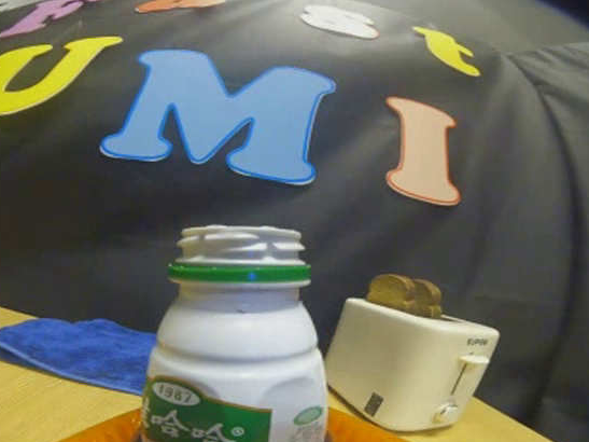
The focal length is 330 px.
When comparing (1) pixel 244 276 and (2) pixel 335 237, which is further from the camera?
(2) pixel 335 237

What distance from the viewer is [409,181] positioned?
23.21 inches

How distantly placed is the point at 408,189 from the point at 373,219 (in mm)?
112

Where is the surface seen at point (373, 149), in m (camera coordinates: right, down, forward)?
(0.153, -0.159, 0.580)

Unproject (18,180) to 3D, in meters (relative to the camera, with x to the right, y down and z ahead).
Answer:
(-0.465, -0.123, 0.420)

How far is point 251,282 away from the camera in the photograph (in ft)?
0.27

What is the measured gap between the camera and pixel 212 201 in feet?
1.63

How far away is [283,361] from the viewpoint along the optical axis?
80 millimetres

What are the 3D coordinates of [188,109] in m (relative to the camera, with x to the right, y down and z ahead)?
(-0.160, -0.228, 0.508)

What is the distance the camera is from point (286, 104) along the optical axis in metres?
0.55

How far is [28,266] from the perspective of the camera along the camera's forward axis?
408 millimetres

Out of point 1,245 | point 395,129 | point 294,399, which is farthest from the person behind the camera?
point 395,129

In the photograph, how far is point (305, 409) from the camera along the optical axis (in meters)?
0.08

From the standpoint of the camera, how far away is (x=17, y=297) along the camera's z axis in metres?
0.39

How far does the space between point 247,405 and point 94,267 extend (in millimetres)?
476

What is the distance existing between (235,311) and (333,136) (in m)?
0.53

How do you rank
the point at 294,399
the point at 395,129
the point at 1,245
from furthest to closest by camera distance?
the point at 395,129, the point at 1,245, the point at 294,399

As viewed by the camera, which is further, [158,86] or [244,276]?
[158,86]

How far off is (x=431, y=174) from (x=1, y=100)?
0.89 metres

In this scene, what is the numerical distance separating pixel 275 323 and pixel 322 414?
40 millimetres

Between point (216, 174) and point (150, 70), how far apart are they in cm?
28.3

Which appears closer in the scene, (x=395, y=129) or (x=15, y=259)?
(x=15, y=259)

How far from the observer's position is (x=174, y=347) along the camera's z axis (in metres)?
0.08
